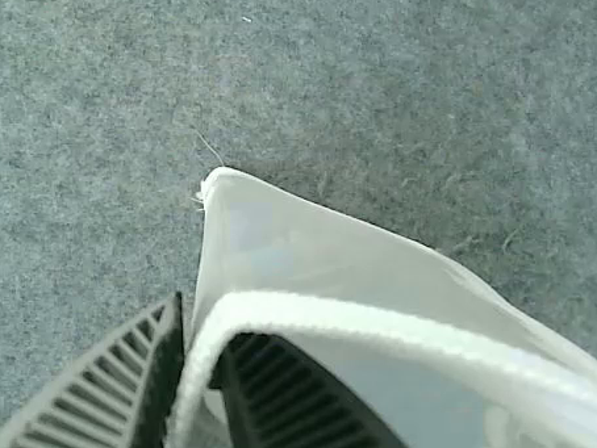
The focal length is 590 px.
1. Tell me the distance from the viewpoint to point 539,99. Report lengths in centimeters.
35 cm
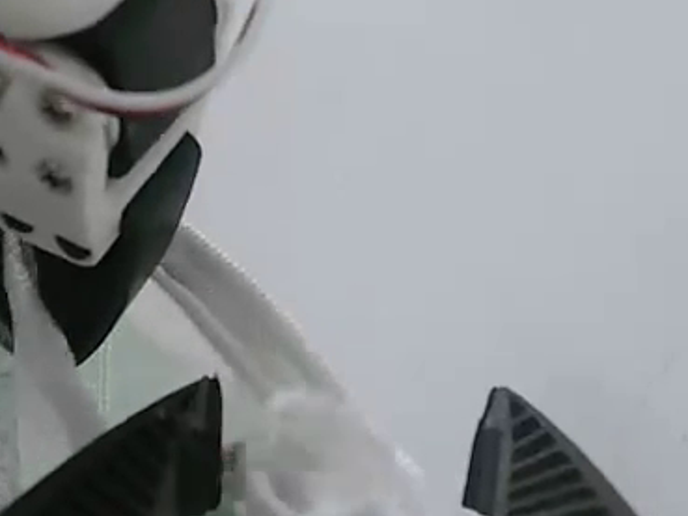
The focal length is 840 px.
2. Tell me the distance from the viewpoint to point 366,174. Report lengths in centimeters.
44 cm
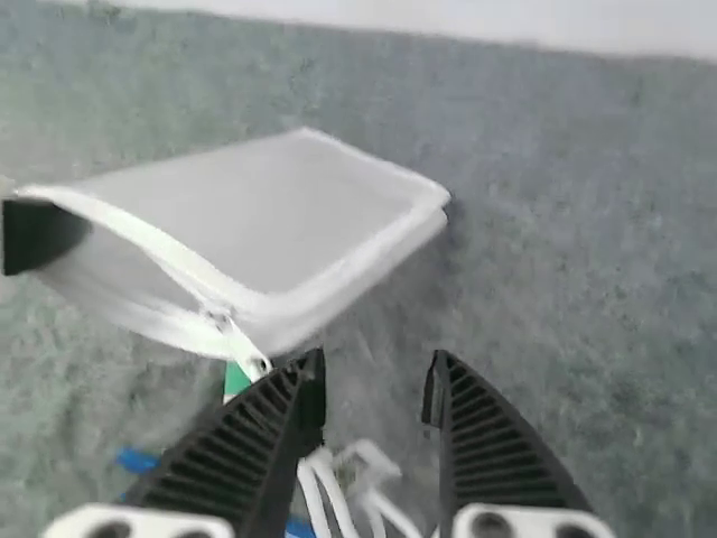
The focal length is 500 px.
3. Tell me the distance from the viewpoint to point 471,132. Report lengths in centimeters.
35 cm
